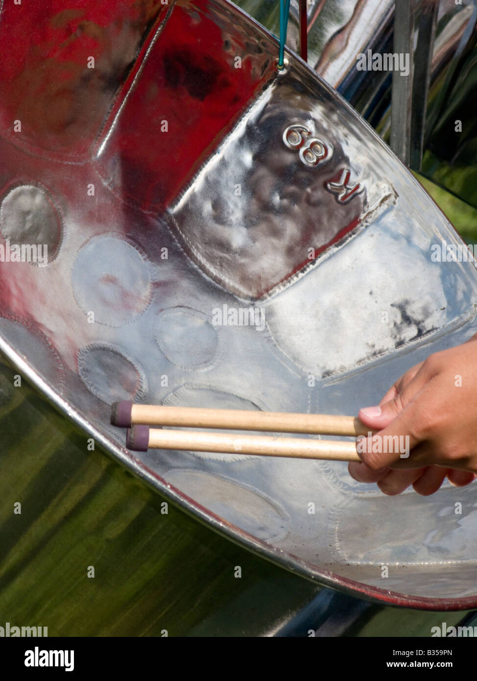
<question>Width across the wooden mallet shaft at column 235, row 419, please.</question>
<answer>1.2 centimeters.</answer>
